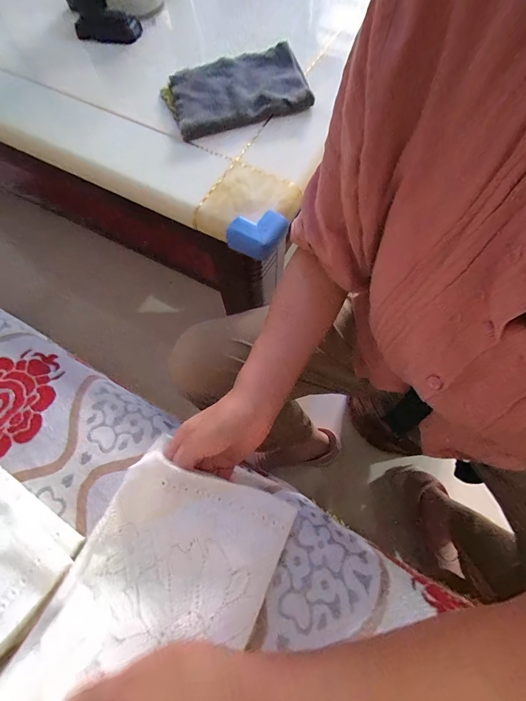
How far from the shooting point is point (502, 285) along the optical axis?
7.88 inches

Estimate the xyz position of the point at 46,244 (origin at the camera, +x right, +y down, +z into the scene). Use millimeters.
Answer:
(-814, -401, 1228)

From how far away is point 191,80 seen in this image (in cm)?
50.8

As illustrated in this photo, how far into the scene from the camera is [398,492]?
2.484 feet

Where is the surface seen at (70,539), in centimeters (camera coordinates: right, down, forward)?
(-20.7, 20.3, 35.2)

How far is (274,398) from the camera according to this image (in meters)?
0.35

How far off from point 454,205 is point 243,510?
327mm

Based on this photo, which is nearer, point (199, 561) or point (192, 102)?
point (199, 561)

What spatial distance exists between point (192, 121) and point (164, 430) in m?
0.44

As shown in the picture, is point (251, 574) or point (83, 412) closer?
point (251, 574)

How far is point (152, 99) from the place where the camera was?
2.529ft

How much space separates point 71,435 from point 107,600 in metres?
0.19

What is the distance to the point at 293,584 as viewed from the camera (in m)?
0.34

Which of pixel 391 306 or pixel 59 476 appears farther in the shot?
pixel 59 476

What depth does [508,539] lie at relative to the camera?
0.55 m

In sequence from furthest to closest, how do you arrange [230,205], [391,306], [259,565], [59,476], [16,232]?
[16,232], [230,205], [59,476], [259,565], [391,306]

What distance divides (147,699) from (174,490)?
158 millimetres

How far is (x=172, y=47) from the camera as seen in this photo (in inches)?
27.61

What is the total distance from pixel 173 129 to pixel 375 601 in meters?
0.68

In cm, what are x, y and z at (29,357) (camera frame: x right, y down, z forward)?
(-33.2, 1.0, 46.4)

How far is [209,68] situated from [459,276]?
0.54 m

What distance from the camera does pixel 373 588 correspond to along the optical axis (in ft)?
1.15

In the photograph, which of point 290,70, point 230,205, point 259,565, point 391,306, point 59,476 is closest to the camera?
point 391,306
